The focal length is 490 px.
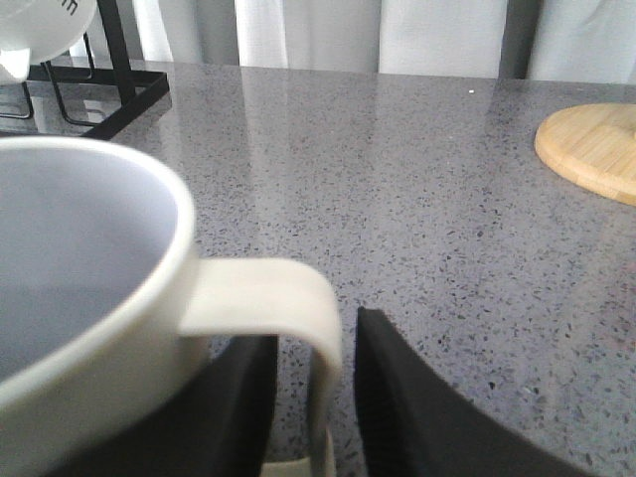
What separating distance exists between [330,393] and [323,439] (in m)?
0.050

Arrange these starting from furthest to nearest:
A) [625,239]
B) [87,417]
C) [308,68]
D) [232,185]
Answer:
[308,68] → [232,185] → [625,239] → [87,417]

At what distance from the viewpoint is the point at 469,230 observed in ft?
0.819

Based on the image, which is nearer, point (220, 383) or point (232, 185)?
point (220, 383)

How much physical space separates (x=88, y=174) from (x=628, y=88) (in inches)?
17.73

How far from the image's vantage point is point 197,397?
2.97 inches

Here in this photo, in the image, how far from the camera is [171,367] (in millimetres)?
84

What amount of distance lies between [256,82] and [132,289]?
35.0 centimetres

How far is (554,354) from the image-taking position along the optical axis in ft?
0.602

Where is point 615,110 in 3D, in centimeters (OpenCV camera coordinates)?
(20.9, -8.1, 34.3)

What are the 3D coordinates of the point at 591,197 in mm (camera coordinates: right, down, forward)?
(153, -16, 273)

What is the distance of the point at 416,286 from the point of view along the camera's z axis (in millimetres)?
215

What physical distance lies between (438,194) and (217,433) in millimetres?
233

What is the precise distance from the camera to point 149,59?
503 millimetres

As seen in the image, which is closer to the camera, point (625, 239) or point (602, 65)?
point (625, 239)

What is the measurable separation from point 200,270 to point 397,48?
0.413m

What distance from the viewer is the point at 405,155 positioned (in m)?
0.318

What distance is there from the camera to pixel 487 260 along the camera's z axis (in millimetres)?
229

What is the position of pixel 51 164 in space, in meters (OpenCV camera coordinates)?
(-0.058, -0.014, 0.109)

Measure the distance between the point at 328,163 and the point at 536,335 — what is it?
165 millimetres

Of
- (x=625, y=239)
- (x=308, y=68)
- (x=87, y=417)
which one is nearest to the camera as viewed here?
(x=87, y=417)

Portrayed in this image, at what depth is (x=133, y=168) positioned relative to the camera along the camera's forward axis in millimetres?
103
